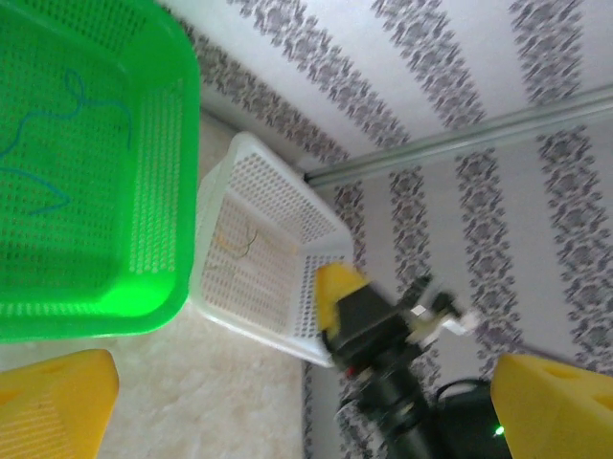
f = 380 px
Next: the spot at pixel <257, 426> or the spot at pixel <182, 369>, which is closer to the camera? the spot at pixel <182, 369>
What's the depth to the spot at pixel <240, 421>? about 577 mm
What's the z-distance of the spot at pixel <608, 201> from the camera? about 563 mm
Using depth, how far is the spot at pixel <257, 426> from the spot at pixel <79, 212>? about 421 mm
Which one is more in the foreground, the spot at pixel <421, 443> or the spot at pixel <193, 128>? the spot at pixel <421, 443>
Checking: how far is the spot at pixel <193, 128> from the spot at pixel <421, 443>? about 406 mm
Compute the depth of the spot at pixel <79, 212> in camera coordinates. about 420 mm
